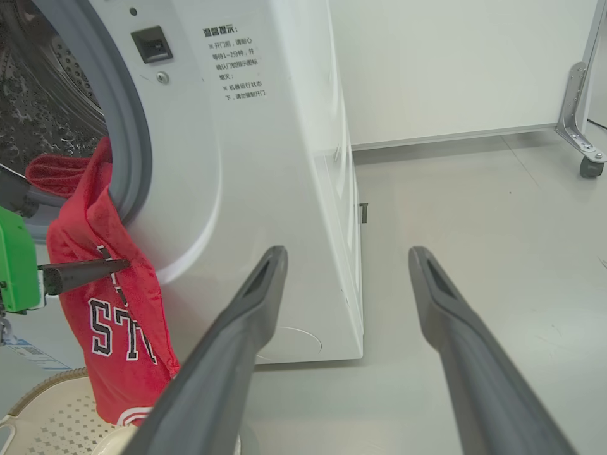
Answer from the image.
(1) Would you say point 564,380 sits under 730 millimeters away from the camera?
Options: No | Yes
Solution: Yes
(2) Let me know the depth of point 582,68.
Options: 347 millimeters | 104 millimeters | 632 millimeters | 190 millimeters
Solution: 632 millimeters
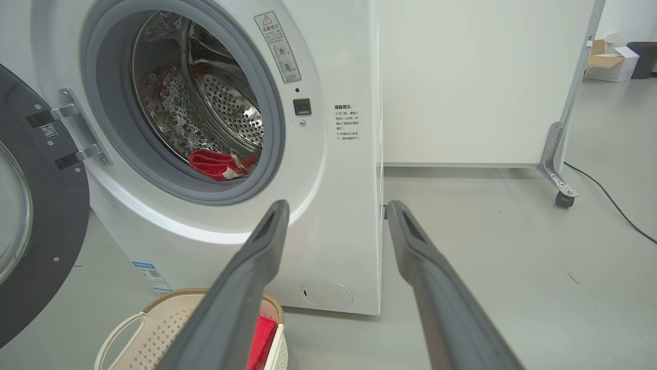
(3) Would you say point 560,192 sits under 300 millimeters away from the camera?
Options: Yes | No
Solution: No
(4) Let me know the depth of point 567,199.
Options: 343 millimeters | 688 millimeters
Solution: 688 millimeters
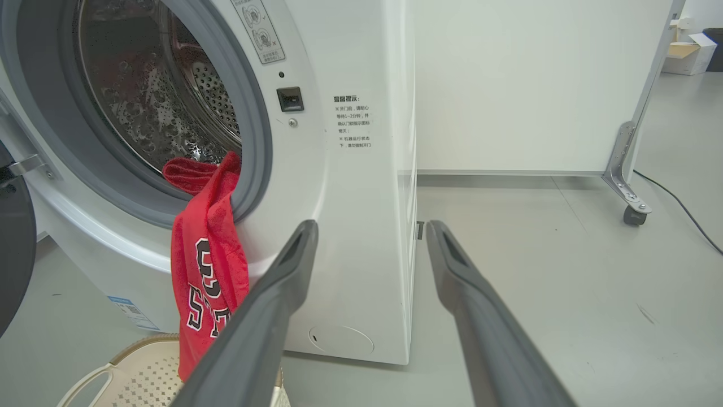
(5) Would you say point 453,338 sits under 750 millimeters away from the camera?
Options: No | Yes
Solution: Yes
(6) Let me know the depth of point 500,16.
Options: 1215 millimeters | 137 millimeters | 587 millimeters | 284 millimeters
Solution: 587 millimeters
